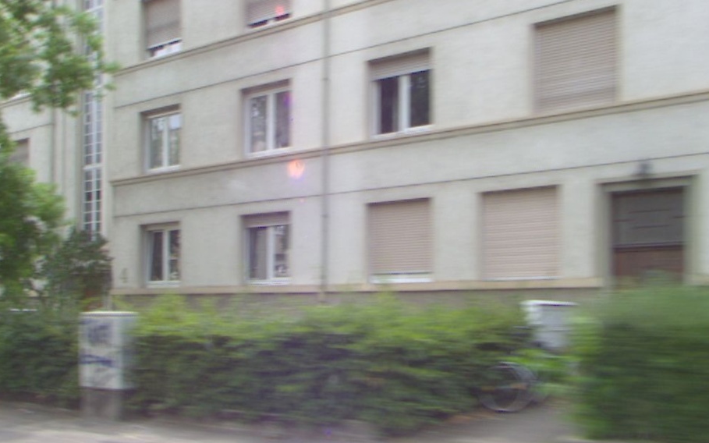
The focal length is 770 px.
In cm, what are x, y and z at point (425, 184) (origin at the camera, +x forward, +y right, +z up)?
(1620, 145, 72)

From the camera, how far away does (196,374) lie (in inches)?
374

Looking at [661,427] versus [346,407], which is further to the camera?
[346,407]

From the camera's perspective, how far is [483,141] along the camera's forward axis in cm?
1555

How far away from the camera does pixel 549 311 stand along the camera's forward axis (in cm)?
1187

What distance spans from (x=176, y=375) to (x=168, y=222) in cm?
1147

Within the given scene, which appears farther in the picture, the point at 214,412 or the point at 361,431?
the point at 214,412

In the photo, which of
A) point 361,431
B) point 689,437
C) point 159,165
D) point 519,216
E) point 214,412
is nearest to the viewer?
point 689,437

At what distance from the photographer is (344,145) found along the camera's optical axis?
17.3m

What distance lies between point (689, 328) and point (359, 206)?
10864 millimetres

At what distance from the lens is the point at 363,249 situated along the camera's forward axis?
16874 millimetres

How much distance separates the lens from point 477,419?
30.3 feet

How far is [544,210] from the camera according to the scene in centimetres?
1493

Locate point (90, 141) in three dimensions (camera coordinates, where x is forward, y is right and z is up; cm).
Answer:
(2371, -823, 238)

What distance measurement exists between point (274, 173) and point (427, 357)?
1044 centimetres

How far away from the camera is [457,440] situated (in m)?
7.70

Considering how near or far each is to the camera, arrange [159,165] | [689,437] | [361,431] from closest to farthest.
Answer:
[689,437] → [361,431] → [159,165]

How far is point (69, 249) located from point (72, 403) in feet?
27.8

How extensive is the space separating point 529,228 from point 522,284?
302 centimetres

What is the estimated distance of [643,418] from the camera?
6656 mm

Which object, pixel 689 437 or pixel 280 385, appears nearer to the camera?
pixel 689 437

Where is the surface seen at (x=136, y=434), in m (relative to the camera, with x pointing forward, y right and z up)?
(8.43, -2.49, -2.33)

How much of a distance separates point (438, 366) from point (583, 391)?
2.53 m
